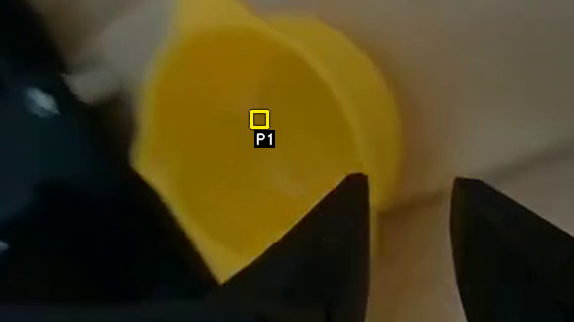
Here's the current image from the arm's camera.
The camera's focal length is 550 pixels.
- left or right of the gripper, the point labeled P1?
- Left
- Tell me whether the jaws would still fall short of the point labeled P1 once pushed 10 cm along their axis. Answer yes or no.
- No
